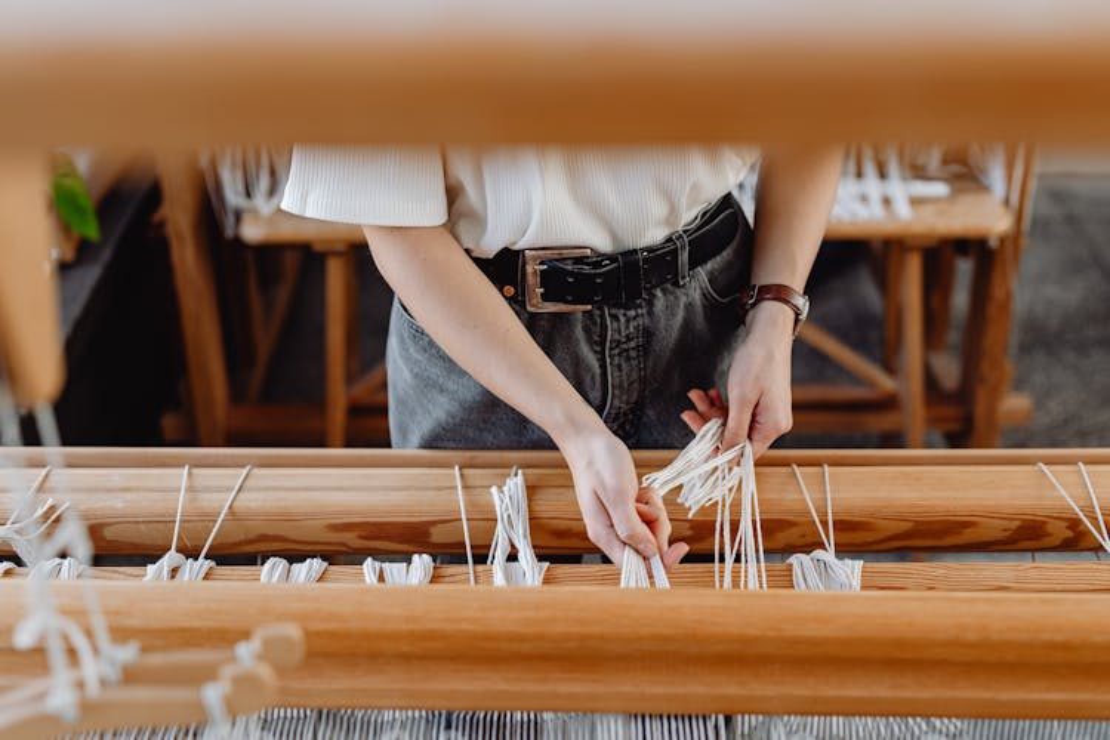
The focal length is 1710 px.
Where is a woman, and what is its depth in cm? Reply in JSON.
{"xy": [583, 301], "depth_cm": 162.2}
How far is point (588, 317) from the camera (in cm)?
165.6
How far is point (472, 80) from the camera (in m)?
0.786
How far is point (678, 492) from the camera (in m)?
1.465
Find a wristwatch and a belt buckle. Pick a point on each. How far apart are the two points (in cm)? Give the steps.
Wristwatch: at (780, 298), depth ≈ 166.5 cm
Belt buckle: at (535, 278), depth ≈ 160.6 cm
Gap in the image plane ≈ 24.0 cm
Depth gap = 166.5 - 160.6 = 5.9 cm
Distance = sqrt(gap in the image plane^2 + depth gap^2) = sqrt(24.0^2 + 5.9^2) = 24.7 cm
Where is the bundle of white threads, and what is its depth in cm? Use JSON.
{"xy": [720, 492], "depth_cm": 145.1}
